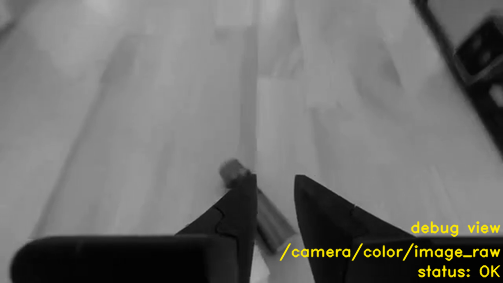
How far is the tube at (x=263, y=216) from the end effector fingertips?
The tube at (x=263, y=216) lies roughly 0.056 m from the fingertips.

